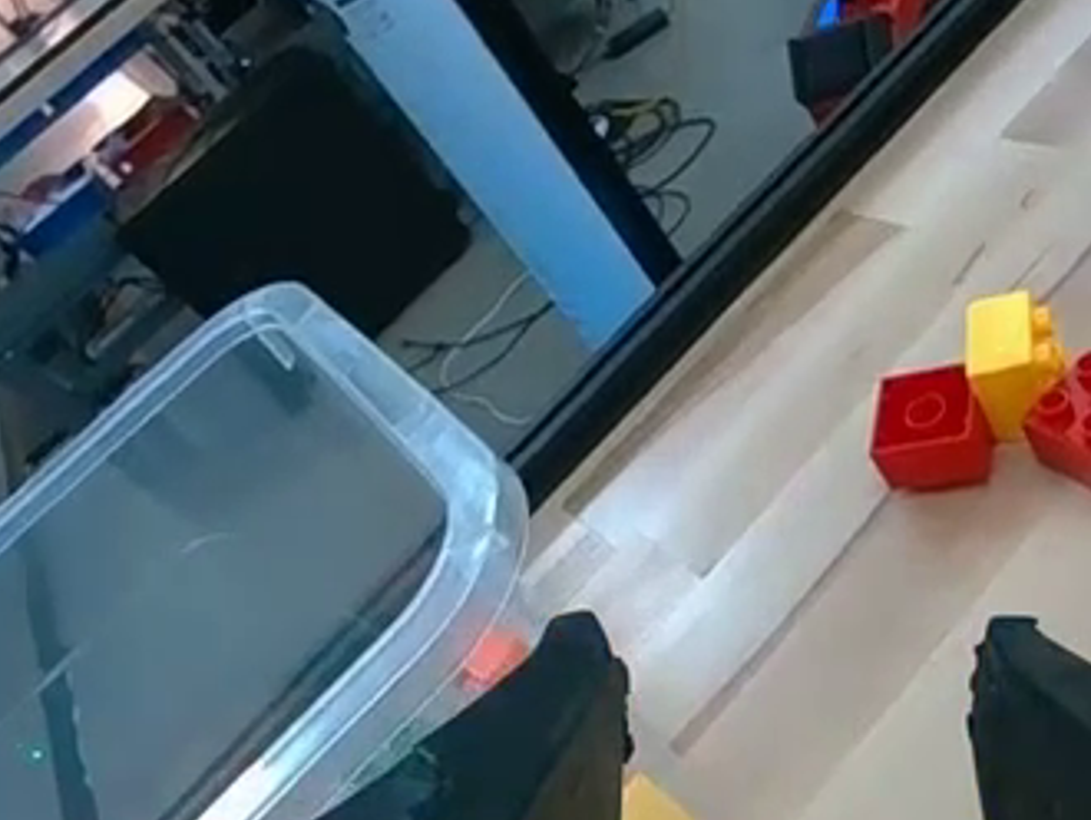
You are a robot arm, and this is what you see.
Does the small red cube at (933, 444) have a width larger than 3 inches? No
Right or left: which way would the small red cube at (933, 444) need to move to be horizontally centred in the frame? Left
